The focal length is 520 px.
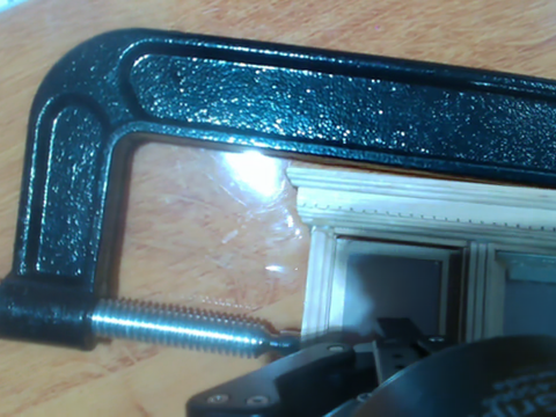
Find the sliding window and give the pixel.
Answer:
(472, 214)

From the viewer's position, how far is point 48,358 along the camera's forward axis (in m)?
0.238

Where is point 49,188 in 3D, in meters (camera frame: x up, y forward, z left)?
(0.008, 0.222, 0.094)

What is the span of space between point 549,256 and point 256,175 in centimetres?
12.6

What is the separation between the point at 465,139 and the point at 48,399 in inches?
8.40

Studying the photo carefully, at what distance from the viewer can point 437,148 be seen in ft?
0.708

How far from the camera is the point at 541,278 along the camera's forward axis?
0.677ft

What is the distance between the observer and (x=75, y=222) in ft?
0.729

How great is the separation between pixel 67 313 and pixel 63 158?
6.4cm

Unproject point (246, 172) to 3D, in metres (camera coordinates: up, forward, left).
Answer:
(0.016, 0.233, 0.014)

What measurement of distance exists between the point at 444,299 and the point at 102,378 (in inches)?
6.02

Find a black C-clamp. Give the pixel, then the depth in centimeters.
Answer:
(273, 94), 22.0 centimeters

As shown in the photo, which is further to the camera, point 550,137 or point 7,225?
point 7,225

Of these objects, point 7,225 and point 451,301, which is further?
point 7,225

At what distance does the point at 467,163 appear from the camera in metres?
0.215

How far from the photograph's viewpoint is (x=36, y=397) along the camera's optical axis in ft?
0.782

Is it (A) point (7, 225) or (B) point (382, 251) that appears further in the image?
(A) point (7, 225)

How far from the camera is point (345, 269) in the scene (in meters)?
0.217

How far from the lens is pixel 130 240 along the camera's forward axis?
0.236 m
